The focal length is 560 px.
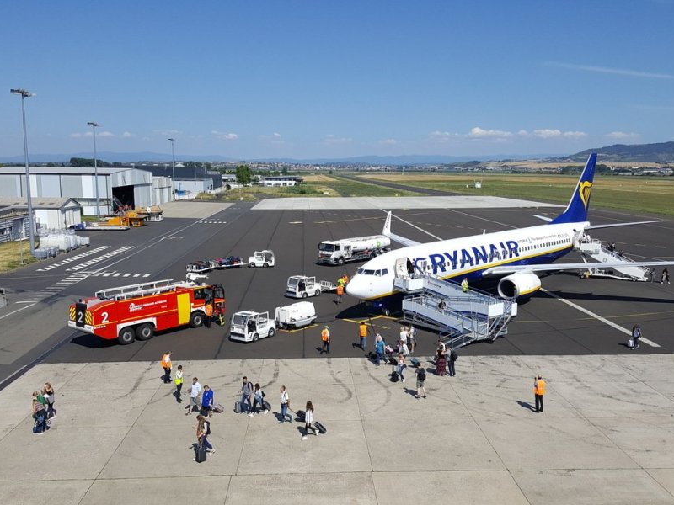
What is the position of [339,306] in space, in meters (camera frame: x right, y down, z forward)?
(0.16, 4.17, 42.97)

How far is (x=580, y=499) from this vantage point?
57.9 feet

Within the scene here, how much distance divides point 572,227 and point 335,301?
25945 mm

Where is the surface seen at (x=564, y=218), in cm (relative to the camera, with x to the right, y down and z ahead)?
(2273, -341, 5623)

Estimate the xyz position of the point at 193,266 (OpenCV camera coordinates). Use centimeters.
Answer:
(-1436, 140, 5602)

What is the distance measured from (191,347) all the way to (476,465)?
19.3 metres

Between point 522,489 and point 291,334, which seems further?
point 291,334

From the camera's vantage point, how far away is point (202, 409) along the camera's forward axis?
2314cm

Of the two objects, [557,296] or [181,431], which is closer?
[181,431]

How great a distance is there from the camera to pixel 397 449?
823 inches

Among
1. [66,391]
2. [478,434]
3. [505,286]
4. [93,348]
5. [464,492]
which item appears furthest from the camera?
[505,286]

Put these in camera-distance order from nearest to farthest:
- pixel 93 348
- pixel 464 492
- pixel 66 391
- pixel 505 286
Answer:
pixel 464 492
pixel 66 391
pixel 93 348
pixel 505 286

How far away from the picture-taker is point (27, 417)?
2386 centimetres

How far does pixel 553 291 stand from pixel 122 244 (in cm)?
5571

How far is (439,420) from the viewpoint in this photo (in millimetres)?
23387

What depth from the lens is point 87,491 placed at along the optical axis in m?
18.1

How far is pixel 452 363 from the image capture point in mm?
28251

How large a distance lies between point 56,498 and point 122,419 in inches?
226

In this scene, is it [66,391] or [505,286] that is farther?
[505,286]

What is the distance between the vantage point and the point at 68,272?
5704 cm

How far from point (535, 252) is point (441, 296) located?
15.8 m

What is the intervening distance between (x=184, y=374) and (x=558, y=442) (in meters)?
17.8

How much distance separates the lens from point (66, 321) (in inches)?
1541
